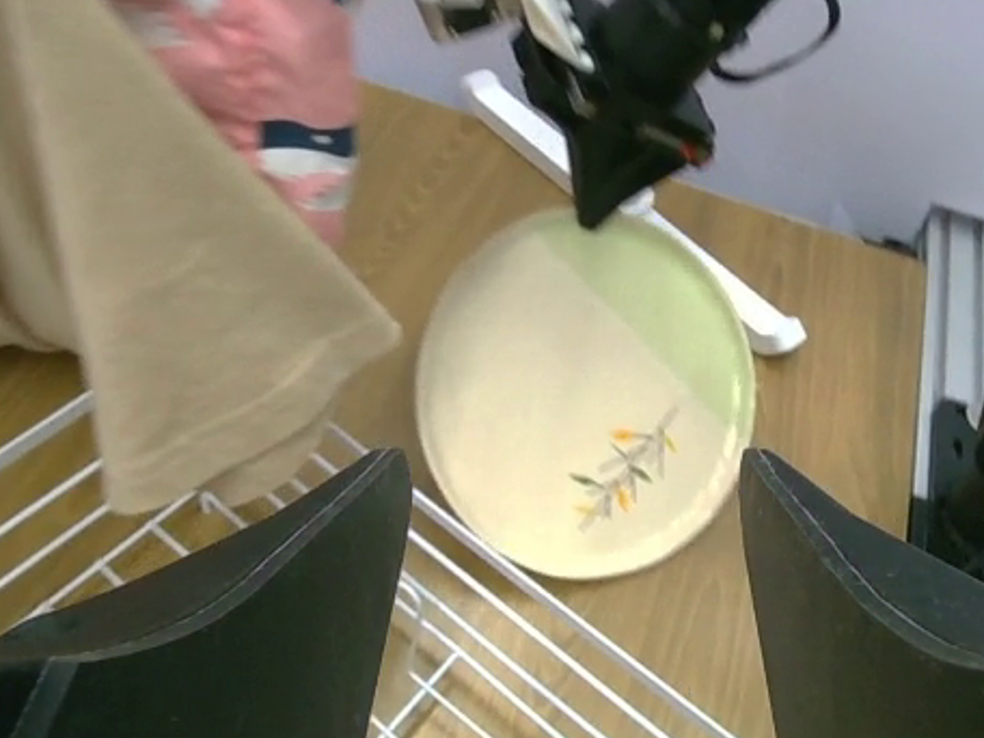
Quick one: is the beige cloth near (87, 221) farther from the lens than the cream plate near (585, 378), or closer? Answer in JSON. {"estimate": "closer"}
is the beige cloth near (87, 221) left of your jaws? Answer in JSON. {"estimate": true}
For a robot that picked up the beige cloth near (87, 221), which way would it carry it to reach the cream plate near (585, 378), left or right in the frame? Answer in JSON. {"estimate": "right"}
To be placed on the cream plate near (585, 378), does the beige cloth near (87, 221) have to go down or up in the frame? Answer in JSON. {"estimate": "down"}
